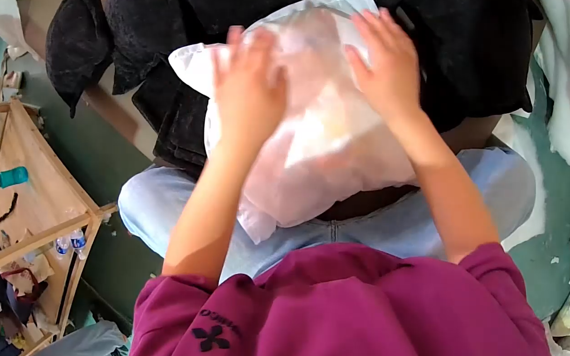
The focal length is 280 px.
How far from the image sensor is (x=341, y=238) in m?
0.511

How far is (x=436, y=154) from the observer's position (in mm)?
327

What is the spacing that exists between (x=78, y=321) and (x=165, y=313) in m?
1.743

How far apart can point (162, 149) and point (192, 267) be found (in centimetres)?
31.6

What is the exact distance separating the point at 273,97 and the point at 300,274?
26.7 centimetres

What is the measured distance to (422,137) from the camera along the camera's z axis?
32.7 centimetres

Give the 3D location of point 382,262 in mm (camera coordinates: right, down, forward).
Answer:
(150, 126, 391)

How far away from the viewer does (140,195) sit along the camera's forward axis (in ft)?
1.550

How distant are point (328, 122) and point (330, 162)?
0.061 metres

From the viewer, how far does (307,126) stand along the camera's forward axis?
39.3 centimetres

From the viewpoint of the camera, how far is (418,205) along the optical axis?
1.551 feet

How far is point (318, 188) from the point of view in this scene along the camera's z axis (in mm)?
448

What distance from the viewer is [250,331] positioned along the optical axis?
270 mm

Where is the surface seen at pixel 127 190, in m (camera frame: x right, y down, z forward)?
(-0.310, 0.020, 0.488)

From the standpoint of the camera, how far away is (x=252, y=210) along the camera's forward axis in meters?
0.481

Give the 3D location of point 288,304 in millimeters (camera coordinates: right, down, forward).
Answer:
(5, 158, 323)

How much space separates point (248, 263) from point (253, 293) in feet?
0.388
